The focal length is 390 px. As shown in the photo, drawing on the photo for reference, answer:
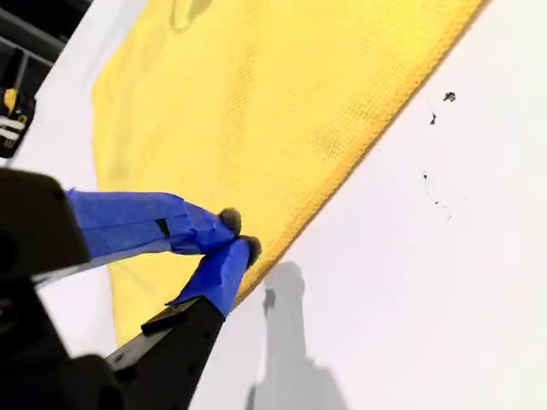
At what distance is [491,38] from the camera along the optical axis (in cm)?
12.0

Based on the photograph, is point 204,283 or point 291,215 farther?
point 291,215

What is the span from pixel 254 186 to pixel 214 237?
6.4cm

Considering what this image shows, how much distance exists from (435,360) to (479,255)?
3.1cm

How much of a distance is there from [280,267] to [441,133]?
3.03 inches

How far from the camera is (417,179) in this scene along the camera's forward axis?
0.408ft

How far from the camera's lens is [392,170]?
132 millimetres

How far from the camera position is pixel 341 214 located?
141 millimetres

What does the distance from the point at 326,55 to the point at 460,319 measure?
0.390 ft

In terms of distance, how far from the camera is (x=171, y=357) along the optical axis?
82 mm

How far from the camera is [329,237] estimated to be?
14.3 centimetres

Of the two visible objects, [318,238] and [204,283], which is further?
[318,238]

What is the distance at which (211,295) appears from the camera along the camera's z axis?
10.2 centimetres

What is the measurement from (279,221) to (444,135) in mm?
70

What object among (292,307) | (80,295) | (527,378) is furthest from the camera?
(80,295)

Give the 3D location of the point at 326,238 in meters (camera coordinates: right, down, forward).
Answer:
(0.019, 0.013, 0.143)

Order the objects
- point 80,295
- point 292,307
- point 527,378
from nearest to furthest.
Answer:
point 527,378
point 292,307
point 80,295

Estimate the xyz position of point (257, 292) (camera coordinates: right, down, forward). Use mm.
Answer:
(-8, 37, 161)

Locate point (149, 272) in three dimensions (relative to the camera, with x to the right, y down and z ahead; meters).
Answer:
(-0.070, 0.037, 0.213)

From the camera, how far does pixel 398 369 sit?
0.112 m

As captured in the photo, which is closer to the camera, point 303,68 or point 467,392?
point 467,392

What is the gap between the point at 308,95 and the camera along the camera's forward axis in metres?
0.170

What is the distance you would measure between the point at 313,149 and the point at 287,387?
9.1cm
